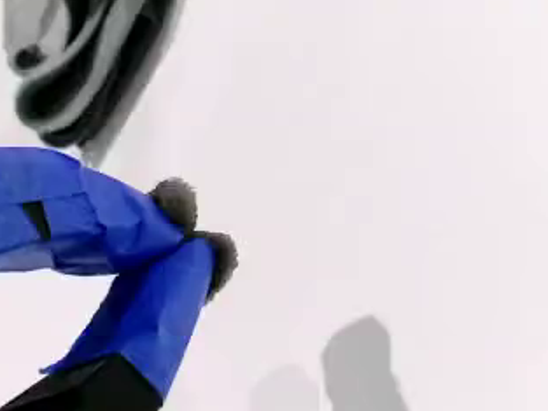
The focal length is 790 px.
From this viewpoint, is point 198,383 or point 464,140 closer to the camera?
point 464,140

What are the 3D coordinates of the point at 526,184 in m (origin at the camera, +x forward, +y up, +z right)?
(0.129, 0.003, 0.041)

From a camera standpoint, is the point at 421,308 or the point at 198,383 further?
the point at 198,383

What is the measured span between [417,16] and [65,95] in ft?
0.541

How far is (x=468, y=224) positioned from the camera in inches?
5.38

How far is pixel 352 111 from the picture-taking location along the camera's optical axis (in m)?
0.170

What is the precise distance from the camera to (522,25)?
13.7 cm

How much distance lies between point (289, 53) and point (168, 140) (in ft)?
0.199

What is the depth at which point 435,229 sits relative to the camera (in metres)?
0.143

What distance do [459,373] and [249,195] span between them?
0.264 ft

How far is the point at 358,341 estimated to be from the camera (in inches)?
6.00

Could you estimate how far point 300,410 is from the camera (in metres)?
0.162

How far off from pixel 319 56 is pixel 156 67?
0.324 feet

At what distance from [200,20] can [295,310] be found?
0.117 m

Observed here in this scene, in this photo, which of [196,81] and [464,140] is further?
[196,81]

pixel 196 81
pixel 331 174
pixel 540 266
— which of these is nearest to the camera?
pixel 540 266

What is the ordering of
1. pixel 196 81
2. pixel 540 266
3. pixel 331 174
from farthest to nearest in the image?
pixel 196 81, pixel 331 174, pixel 540 266

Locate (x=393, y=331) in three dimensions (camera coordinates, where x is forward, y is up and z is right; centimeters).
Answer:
(14.6, -2.3, 2.2)

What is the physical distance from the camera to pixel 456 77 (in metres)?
0.147

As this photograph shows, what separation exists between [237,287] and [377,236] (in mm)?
49

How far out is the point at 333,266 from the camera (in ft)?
0.535

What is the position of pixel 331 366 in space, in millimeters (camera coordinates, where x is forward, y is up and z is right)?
(157, -31, 11)

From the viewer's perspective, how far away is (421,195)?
0.148 meters
